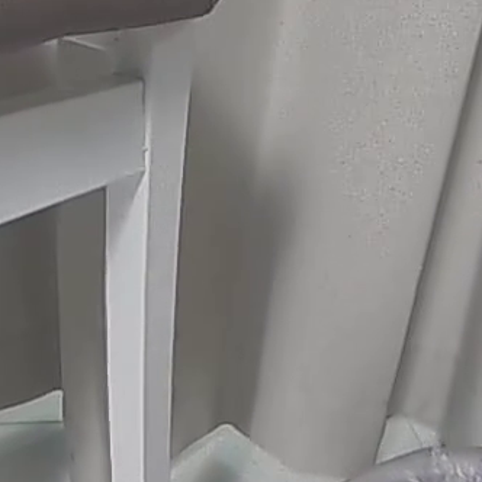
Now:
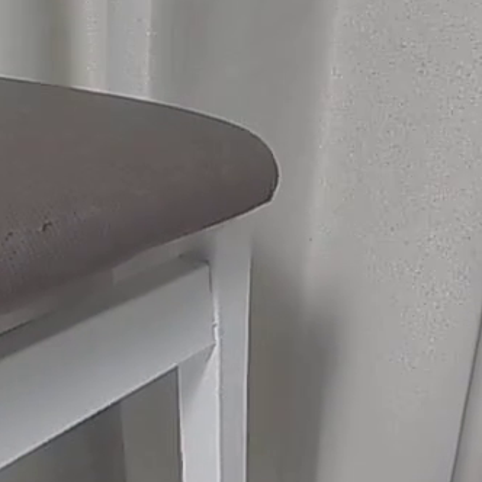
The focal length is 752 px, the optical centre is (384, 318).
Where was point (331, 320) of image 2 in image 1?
[284, 188]
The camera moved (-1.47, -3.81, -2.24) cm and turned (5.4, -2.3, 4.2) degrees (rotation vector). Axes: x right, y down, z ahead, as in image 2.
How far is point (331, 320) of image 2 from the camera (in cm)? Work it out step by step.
Same point in image 1: (284, 188)
Lens distortion: small
Corrected for the turn = (284, 188) rotated by (-5.4, 2.3, -4.2) degrees = (309, 267)
Shift in y = 267 - 320 = -53 px
Pixels from centre = 267 - 318 = -51 px
Depth = (focal length * move down - pixels from centre * move ahead) / shift = (752 * (-3.81) - (-51) * (-2.24)) / (-53) = (-2865.12 - 114.24) / (-53) = -2979.36 / (-53) = 56.2 cm
